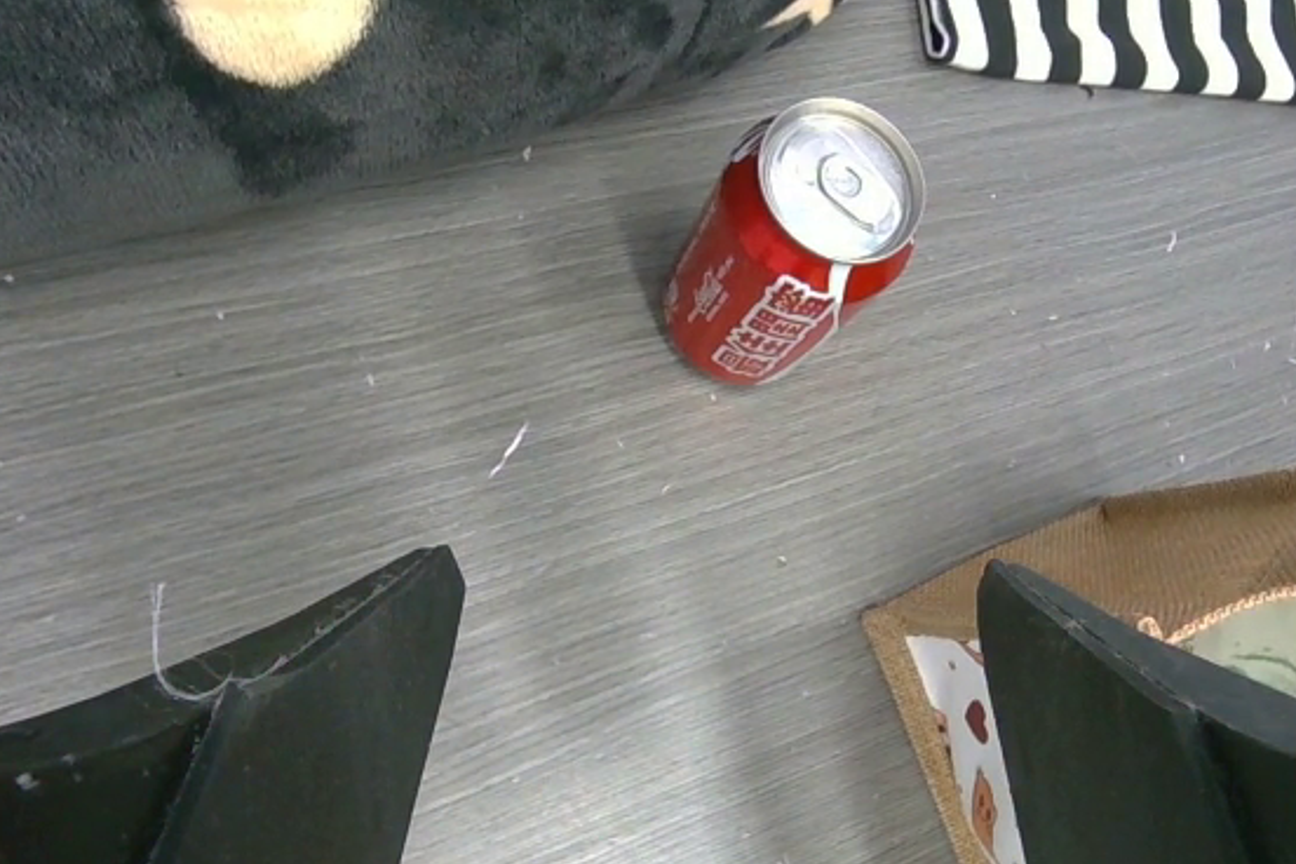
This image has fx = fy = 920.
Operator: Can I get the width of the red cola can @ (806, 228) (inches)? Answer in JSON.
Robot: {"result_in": 2.4}
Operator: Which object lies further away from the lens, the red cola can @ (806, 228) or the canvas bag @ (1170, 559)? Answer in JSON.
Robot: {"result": "canvas bag"}
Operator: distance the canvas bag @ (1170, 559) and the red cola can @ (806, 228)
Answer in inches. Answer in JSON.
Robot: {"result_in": 6.8}
